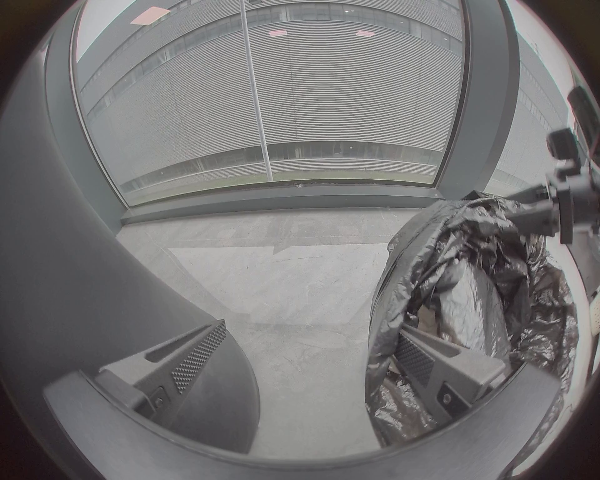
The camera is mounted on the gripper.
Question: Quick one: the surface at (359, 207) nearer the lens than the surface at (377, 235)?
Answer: No

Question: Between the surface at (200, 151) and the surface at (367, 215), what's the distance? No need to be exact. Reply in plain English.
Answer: A string stretched from the surface at (200, 151) to the surface at (367, 215) would measure 57 centimeters.

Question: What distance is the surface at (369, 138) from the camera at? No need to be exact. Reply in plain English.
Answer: The range from the camera to the surface at (369, 138) is 41 centimeters.

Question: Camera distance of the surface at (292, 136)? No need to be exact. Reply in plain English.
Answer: The depth of the surface at (292, 136) is 42 centimeters.

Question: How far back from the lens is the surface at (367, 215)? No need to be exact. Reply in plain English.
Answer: Measured from the camera, the surface at (367, 215) is 46 centimeters away.

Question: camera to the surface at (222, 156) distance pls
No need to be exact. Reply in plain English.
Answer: The distance between the lens and the surface at (222, 156) is 46 centimeters.

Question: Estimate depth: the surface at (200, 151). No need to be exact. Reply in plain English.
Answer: The distance from the camera to the surface at (200, 151) is 44 centimeters.

